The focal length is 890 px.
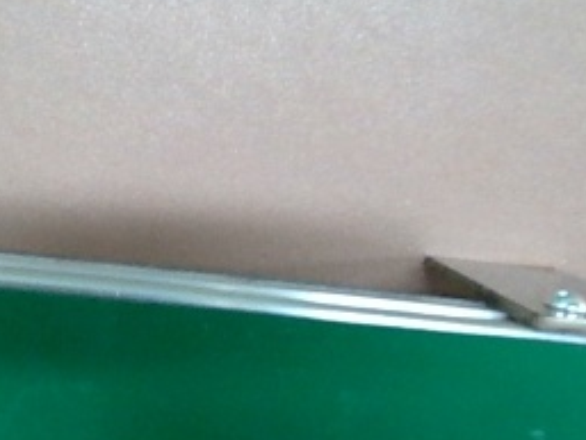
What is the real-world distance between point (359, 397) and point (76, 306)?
0.053 m

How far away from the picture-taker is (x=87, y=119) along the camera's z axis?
21.2cm

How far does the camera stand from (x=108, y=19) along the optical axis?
0.689 ft

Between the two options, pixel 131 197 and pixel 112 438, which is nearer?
pixel 112 438

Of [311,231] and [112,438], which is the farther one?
[311,231]

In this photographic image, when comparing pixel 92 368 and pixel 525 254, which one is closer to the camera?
pixel 92 368

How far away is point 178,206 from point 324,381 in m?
0.076

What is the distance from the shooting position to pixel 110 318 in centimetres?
15.2

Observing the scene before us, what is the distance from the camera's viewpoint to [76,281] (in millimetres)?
153

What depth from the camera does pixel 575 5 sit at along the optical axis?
22.1cm

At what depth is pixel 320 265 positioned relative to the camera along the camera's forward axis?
0.729 ft

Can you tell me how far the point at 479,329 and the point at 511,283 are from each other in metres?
0.037

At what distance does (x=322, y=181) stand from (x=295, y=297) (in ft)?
0.201

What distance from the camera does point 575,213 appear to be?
8.93 inches

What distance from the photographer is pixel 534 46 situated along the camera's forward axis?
0.221m

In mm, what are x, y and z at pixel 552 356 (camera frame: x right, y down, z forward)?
(46, 25, 161)

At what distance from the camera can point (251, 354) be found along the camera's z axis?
0.509 ft

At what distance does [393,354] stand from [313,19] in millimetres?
92

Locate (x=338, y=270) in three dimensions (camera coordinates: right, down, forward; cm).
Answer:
(1.1, 1.3, 22.3)

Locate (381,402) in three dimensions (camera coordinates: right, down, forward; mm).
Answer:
(16, 33, 159)

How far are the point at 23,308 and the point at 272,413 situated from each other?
1.89 inches
